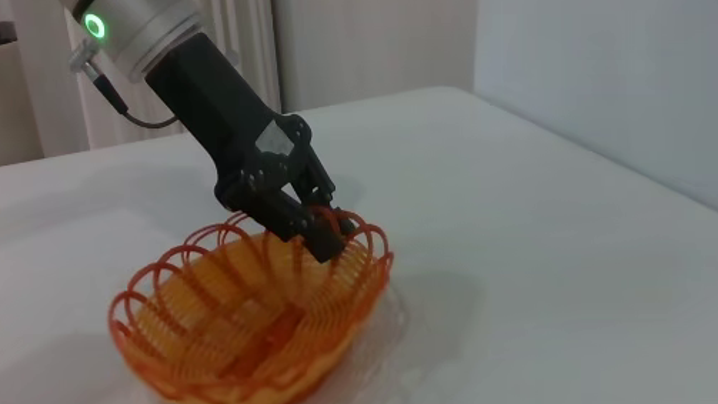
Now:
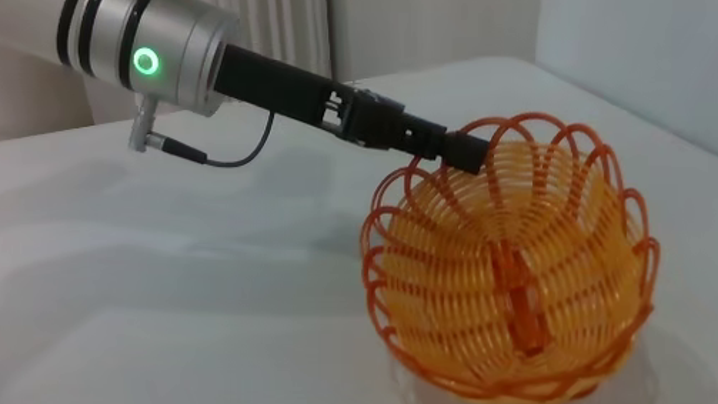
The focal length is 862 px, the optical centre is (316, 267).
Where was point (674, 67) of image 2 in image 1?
[599, 93]
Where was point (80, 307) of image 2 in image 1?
[26, 336]
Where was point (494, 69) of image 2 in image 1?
[433, 97]
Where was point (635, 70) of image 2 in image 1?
[564, 97]
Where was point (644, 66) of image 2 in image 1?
[572, 93]
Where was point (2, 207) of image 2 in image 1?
out of view
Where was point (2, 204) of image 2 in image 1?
out of view
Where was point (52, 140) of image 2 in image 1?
out of view
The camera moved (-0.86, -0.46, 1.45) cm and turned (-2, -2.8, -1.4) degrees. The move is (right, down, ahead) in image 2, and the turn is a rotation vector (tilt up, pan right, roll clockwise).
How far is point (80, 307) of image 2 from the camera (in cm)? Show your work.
Match in image 1: (26, 336)
Lens distortion: small
Without the rotation = (26, 336) rotated by (2, 2.8, 1.4) degrees = (72, 299)
Disparity in x = 72 - 80 = -8 px, too small to triangulate
Estimated depth ≈ 49.3 cm
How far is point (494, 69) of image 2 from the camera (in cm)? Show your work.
Match in image 1: (433, 97)
Lens distortion: small
Without the rotation = (433, 97) rotated by (2, 2.8, 1.4) degrees = (482, 67)
Disparity in x = 482 - 494 = -12 px
Pixels from centre = 482 - 316 = 166 px
Depth = (focal length · move right - pixels from centre · move ahead) / disparity = (862 · (-0.86) - 166 · 1.45) / (-12) = (-741.32 - 240.7) / (-12) = -982.02 / (-12) = 81.8 cm
